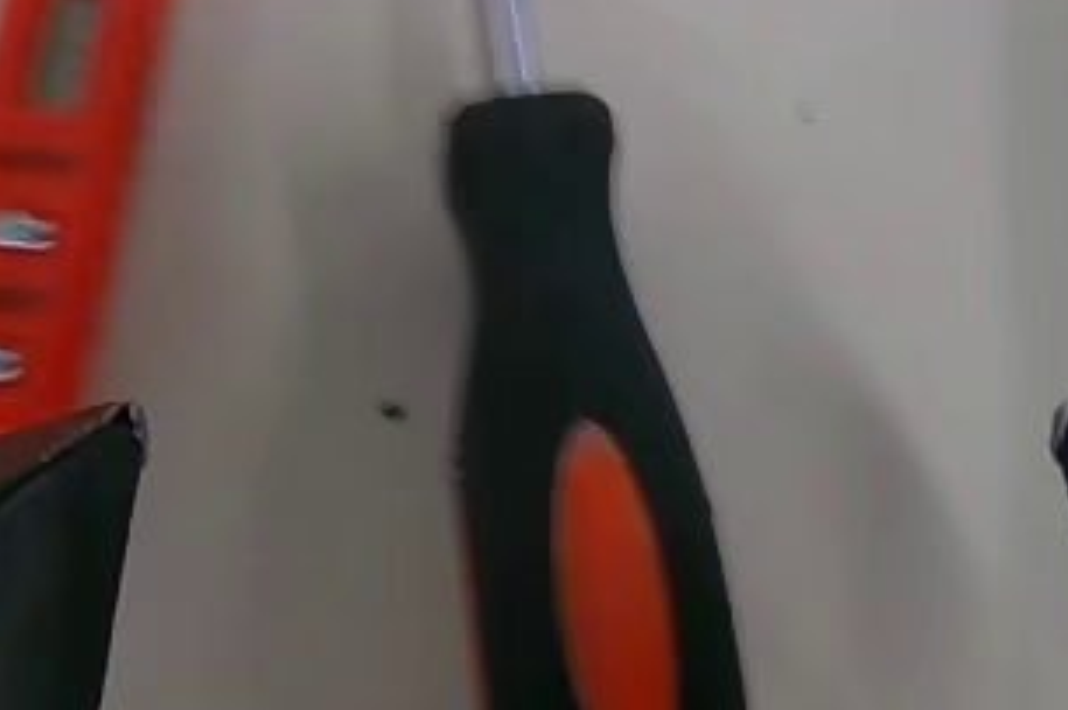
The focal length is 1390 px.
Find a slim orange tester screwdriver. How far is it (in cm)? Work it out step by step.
Location: (8, 316)
Opposite edges: (0, 0), (159, 42)
Size in pixels = sqrt((159 - 0)^2 + (42 - 0)^2) = 164 px
Actual size ≈ 1.6 cm
Distance = focal length * actual size / size in pixels = 1390 * 1.6 / 164 = 13.6 cm
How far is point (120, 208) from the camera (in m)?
0.141
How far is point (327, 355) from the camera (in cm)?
13.8
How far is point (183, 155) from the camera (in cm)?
14.6
